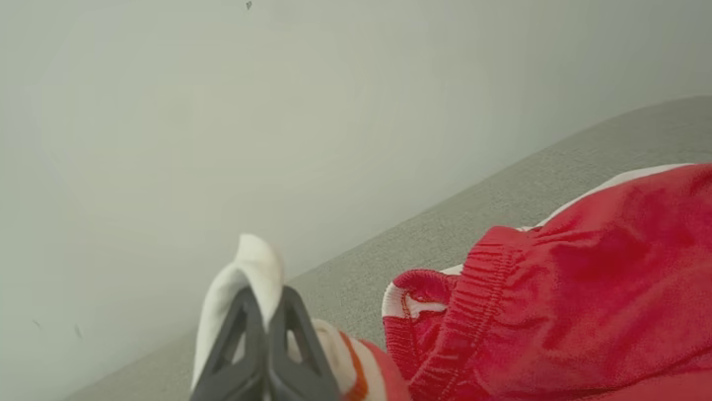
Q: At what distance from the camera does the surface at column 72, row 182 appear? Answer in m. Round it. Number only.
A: 0.47
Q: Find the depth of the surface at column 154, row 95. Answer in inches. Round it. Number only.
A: 18
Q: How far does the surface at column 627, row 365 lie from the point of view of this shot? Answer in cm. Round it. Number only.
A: 17
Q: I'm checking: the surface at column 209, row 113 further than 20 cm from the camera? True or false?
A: True.
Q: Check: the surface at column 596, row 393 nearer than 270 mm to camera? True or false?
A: True.
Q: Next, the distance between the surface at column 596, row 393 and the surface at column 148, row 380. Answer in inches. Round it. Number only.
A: 14
